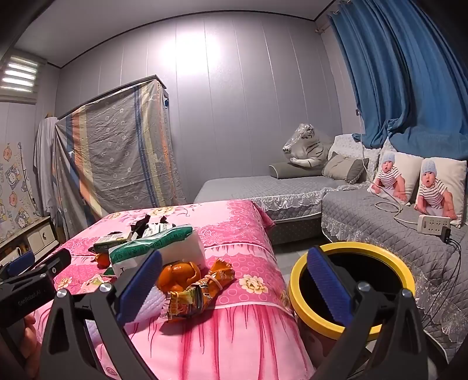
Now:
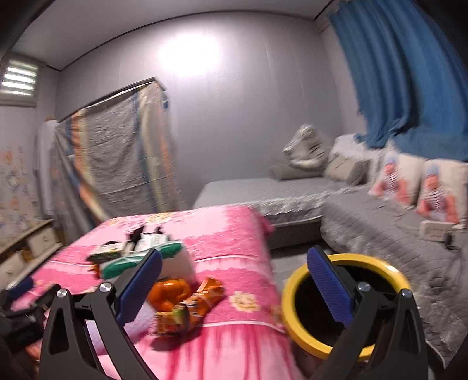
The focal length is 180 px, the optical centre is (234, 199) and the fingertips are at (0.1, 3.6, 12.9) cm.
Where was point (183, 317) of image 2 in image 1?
[196, 298]
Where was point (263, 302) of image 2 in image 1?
[271, 286]
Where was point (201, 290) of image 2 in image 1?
[212, 273]
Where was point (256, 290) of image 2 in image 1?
[265, 274]
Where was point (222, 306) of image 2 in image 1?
[232, 288]
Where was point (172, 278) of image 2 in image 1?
[182, 261]
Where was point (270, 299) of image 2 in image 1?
[277, 284]
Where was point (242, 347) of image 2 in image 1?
[256, 326]
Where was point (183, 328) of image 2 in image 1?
[196, 309]
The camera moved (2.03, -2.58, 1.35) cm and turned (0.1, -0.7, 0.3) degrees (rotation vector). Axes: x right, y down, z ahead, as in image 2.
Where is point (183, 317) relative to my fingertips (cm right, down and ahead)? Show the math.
Same point in image 1: (196, 298)
Lens distortion: too large to triangulate
Depth: about 19.0 cm
Right of the camera: about -6.5 cm
Down from the camera: about 15.4 cm
Offset = (right, down, depth) - fingertips = (-6.5, 15.4, 19.0) - (0.1, 3.6, 12.9) = (-6.6, 11.8, 6.1) cm
If I closed now, would that point be between the fingertips? no
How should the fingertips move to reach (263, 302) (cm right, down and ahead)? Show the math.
Same point in image 1: (271, 286)
Lens distortion: too large to triangulate
Depth: about 26.5 cm
Right of the camera: about 4.9 cm
Down from the camera: about 17.5 cm
Offset = (right, down, depth) - fingertips = (4.9, 17.5, 26.5) - (0.1, 3.6, 12.9) = (4.8, 13.9, 13.6) cm
If I closed now, would that point be between the fingertips? no
